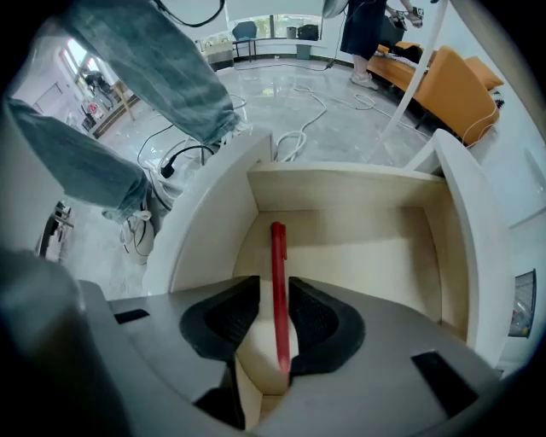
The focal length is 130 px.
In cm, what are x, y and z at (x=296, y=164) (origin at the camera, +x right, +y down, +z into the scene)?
(1.7, -3.8, 9.6)

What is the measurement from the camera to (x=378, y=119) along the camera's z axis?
1.423ft

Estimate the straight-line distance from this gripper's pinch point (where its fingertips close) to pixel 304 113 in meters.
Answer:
0.551

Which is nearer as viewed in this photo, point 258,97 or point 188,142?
point 188,142

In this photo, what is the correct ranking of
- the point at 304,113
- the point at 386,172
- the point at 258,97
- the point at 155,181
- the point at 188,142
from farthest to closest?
the point at 258,97, the point at 304,113, the point at 188,142, the point at 155,181, the point at 386,172

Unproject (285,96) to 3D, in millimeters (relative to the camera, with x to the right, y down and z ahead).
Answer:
(51, -566, 504)

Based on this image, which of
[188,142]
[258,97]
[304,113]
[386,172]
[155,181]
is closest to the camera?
[386,172]

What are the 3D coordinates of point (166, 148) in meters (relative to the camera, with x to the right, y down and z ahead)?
(-0.408, -0.243, 0.379)

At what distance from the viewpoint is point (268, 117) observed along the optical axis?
410 millimetres

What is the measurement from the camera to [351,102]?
496 millimetres

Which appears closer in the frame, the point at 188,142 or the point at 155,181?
the point at 155,181

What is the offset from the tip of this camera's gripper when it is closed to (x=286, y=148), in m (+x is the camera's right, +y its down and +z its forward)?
(0.038, -0.226, 0.224)

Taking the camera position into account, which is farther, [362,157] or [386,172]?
[362,157]

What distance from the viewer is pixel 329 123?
391mm

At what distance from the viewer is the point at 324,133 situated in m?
0.362

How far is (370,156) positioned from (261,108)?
44.3 centimetres

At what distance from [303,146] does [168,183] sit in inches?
15.66

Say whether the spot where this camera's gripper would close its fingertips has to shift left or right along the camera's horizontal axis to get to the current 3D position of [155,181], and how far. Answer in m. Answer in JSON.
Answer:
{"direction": "left", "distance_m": 0.363}

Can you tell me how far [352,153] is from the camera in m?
0.327

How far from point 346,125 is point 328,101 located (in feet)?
0.787

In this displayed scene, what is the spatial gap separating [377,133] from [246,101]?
58.4 centimetres

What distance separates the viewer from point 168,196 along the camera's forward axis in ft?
0.951

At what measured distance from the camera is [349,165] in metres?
0.095

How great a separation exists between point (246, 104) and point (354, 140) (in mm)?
472

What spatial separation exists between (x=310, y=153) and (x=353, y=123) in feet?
0.953

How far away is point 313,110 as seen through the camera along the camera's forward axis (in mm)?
432
